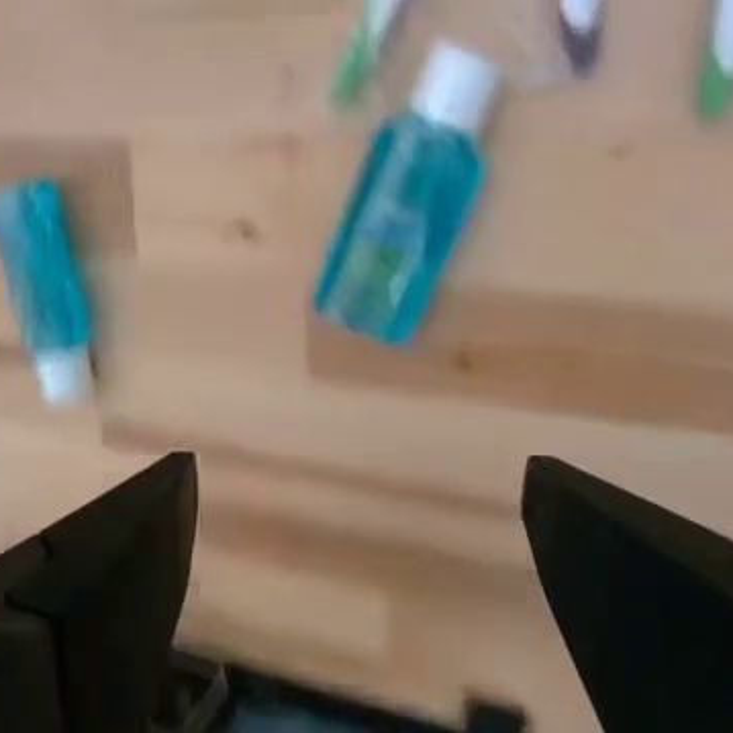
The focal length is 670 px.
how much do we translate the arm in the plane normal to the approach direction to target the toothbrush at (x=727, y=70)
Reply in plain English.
Approximately 0.103 m to the right and 0.068 m up.
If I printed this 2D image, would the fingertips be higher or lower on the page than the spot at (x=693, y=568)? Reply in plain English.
In the 2D image, the fingertips appear higher than the spot at (x=693, y=568).
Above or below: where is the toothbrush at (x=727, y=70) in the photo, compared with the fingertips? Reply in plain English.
In the photo, the toothbrush at (x=727, y=70) is above the fingertips.
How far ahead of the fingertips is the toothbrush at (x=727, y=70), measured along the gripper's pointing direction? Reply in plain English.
0.097 m.
